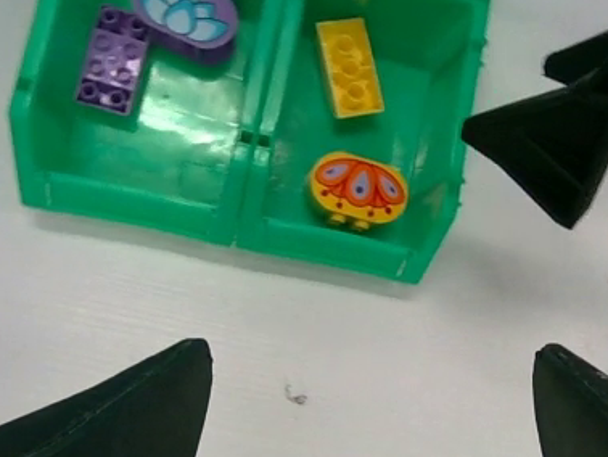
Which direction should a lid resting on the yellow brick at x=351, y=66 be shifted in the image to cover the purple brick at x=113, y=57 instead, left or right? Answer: left
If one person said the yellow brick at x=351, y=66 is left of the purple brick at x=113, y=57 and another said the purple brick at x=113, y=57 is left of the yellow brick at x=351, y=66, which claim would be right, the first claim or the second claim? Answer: the second claim
